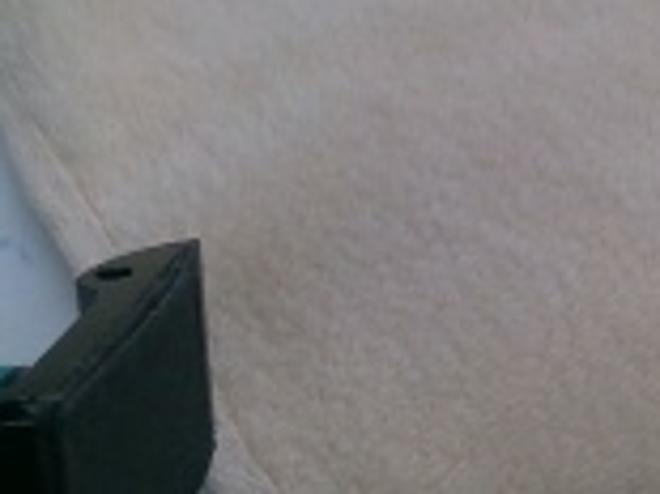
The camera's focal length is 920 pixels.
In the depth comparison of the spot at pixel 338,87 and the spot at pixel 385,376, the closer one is the spot at pixel 385,376.
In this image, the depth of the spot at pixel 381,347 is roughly 129 mm.
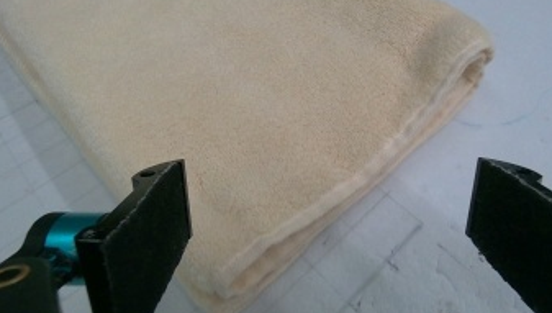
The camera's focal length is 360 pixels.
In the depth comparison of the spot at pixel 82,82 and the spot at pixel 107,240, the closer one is the spot at pixel 107,240.
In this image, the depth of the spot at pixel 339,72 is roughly 179 mm.
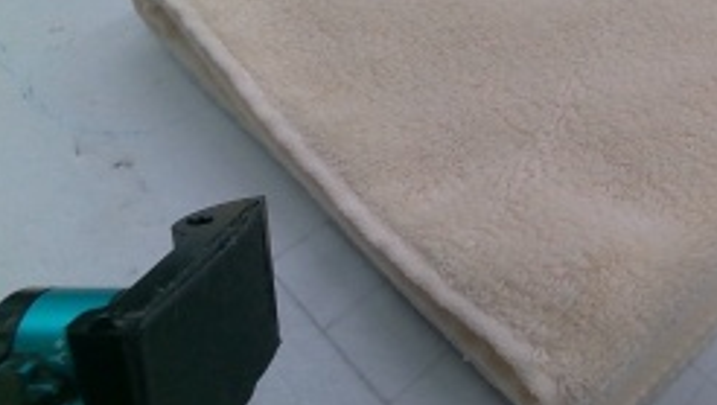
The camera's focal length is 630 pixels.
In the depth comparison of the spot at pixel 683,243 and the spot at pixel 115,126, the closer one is the spot at pixel 683,243.
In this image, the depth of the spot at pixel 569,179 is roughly 145 mm.
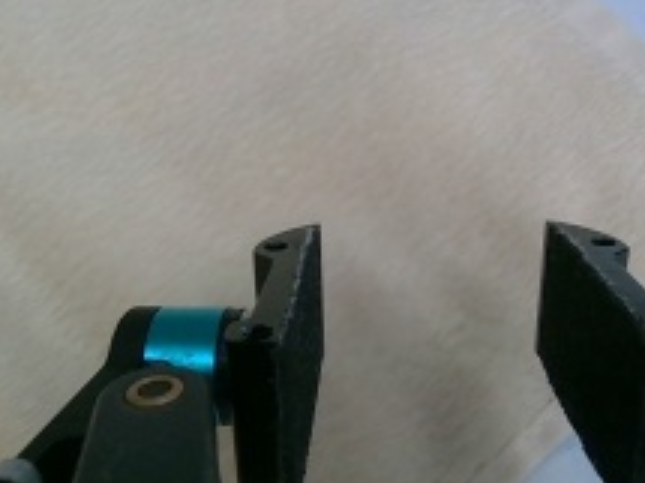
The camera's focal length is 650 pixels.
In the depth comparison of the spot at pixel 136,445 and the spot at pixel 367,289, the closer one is the spot at pixel 136,445.
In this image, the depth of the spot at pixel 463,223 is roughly 135 mm.
